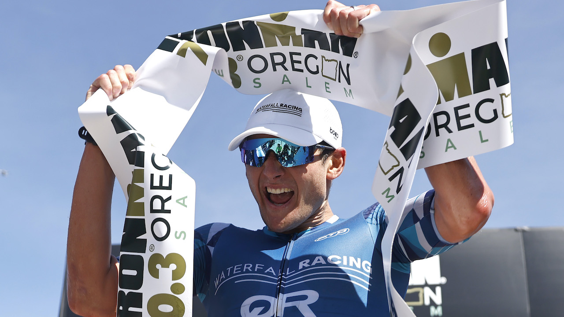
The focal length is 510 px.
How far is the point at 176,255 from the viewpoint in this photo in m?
2.54

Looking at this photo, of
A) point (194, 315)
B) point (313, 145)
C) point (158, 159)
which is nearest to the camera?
point (158, 159)

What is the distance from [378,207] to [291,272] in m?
0.71

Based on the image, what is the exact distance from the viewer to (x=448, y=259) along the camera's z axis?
684cm

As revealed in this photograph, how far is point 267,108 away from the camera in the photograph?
11.2ft

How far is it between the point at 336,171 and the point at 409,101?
3.79 ft

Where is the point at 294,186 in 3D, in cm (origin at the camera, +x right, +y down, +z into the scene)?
(8, 18, 325)

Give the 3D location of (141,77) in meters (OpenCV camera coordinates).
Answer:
(-0.85, -0.49, 3.11)

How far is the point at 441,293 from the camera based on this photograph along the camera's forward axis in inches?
265

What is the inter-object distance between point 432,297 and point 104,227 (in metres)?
5.19

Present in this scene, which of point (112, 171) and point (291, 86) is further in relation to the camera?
point (291, 86)

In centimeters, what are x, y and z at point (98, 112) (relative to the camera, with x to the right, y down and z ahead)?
(-101, -26, 282)

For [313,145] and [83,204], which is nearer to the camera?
[83,204]

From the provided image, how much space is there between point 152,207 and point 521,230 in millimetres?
5888

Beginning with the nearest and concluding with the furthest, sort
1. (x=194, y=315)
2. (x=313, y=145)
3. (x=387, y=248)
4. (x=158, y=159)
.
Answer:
(x=387, y=248), (x=158, y=159), (x=313, y=145), (x=194, y=315)

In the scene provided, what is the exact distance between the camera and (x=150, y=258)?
2.54 metres

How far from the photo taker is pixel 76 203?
277 centimetres

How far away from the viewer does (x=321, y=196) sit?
333cm

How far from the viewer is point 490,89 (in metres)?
2.33

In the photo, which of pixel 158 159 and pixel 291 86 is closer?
pixel 158 159

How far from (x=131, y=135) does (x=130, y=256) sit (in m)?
0.67

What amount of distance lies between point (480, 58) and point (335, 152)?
1.39 m

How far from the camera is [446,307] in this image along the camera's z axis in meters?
6.67
